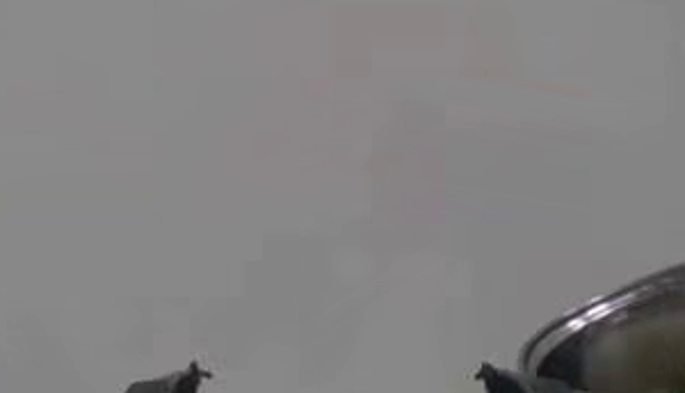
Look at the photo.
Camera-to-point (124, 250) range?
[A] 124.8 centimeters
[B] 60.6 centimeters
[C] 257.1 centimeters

B

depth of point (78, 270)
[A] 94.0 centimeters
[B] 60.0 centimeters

B

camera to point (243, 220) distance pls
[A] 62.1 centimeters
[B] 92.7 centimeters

A

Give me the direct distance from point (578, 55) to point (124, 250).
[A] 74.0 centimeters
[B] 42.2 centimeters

B

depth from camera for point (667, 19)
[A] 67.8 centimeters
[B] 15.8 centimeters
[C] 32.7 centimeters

A

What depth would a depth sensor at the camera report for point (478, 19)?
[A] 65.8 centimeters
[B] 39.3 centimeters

A

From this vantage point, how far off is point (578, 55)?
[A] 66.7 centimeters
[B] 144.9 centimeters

A

